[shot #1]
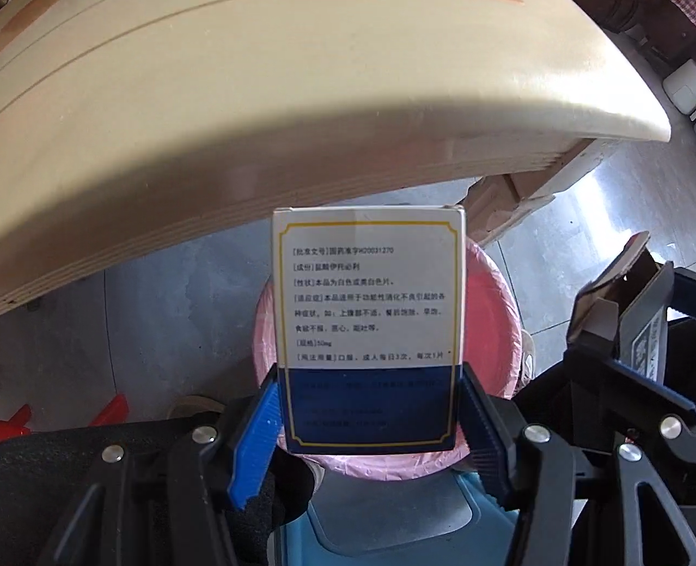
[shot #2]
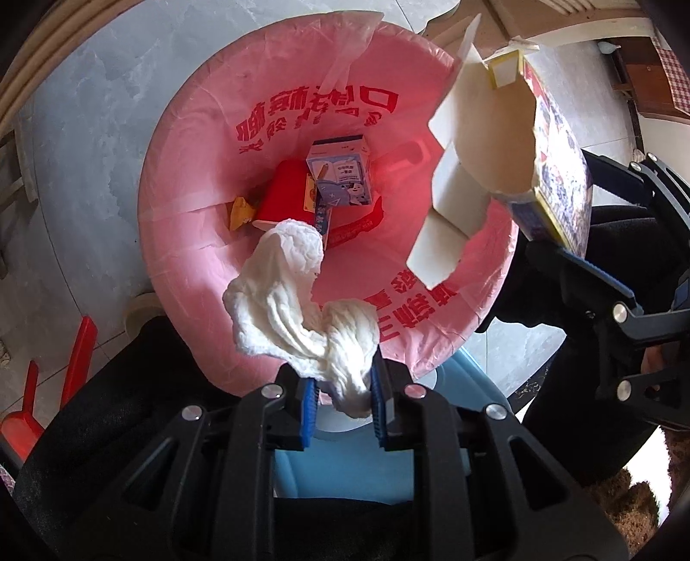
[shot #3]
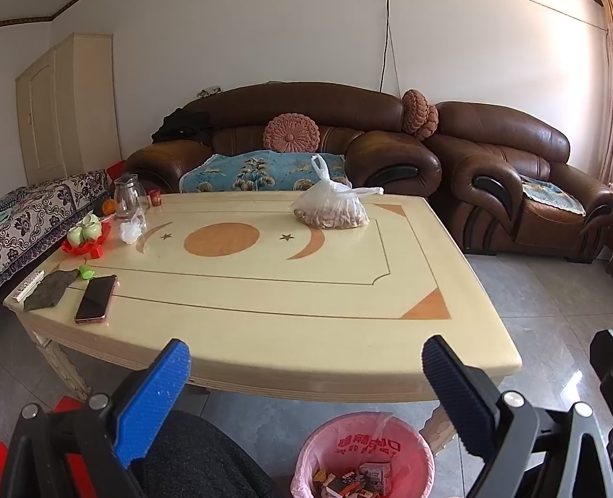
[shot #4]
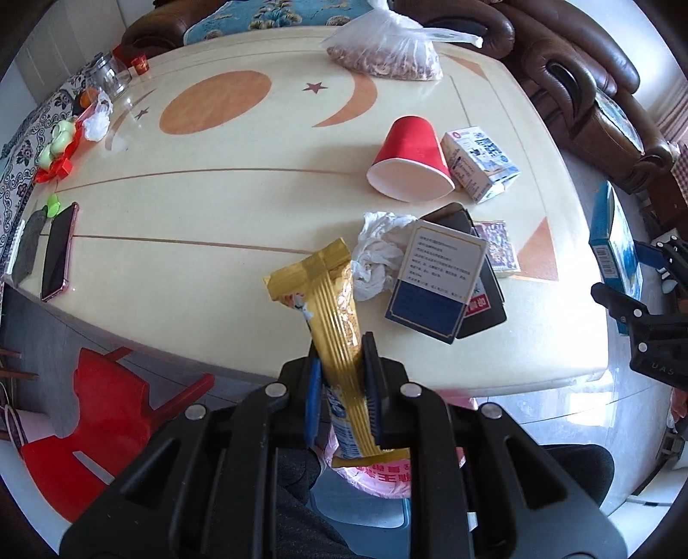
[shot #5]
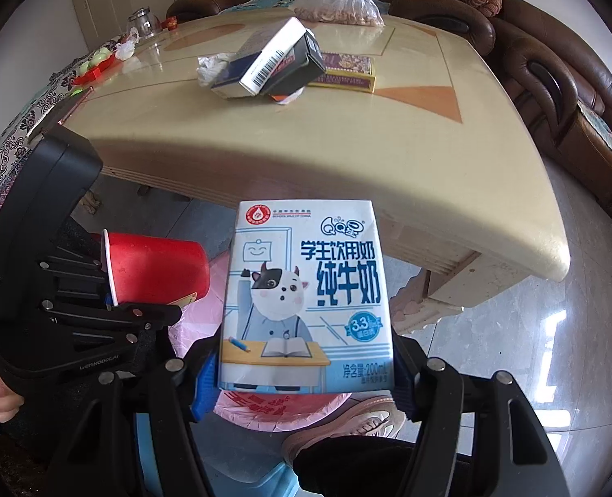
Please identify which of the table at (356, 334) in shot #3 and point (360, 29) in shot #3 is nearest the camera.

table at (356, 334) in shot #3

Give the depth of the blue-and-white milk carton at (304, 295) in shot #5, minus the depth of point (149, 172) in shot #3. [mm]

-1464

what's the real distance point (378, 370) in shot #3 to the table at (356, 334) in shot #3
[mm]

78

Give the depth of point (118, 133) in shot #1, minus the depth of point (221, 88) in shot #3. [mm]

-1938

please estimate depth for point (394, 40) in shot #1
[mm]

134

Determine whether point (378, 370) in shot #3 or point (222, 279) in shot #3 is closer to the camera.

point (378, 370) in shot #3

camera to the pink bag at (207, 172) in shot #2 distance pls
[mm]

162

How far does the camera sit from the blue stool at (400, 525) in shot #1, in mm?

476

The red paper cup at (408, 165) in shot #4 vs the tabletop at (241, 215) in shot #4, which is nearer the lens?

red paper cup

